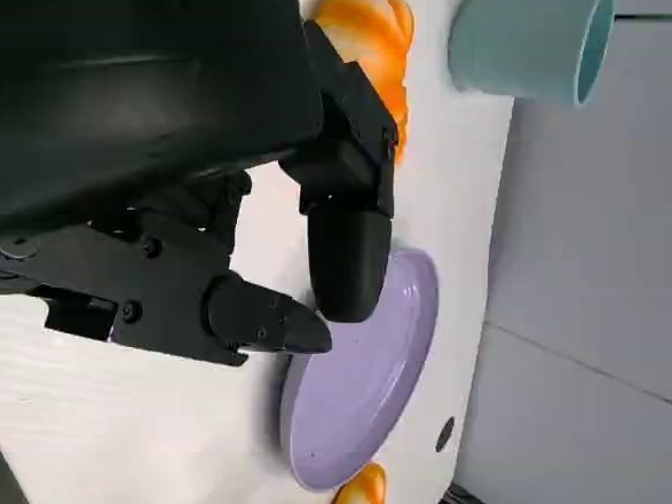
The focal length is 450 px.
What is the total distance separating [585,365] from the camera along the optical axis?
53.1 cm

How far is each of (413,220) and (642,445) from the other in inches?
15.99

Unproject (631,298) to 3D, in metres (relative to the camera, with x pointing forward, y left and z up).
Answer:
(0.476, -0.312, -0.049)

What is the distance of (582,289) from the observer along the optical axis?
19.96 inches

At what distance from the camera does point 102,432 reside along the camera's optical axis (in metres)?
0.201

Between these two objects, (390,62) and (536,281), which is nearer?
(390,62)

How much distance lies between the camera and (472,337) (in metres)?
0.597

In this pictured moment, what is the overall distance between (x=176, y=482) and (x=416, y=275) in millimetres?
233

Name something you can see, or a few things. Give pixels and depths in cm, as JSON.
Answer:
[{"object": "plate", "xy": [360, 399], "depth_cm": 38.8}]

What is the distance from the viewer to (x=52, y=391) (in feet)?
0.580

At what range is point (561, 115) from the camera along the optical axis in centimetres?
46.7

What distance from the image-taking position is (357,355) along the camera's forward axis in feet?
1.190

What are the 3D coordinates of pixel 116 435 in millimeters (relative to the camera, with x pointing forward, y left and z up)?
(207, 103, -86)

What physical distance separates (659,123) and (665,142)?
19 mm

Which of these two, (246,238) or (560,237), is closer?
(246,238)

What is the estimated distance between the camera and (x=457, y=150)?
0.397 m

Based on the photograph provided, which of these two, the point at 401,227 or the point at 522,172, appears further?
the point at 522,172

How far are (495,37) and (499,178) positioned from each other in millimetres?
232
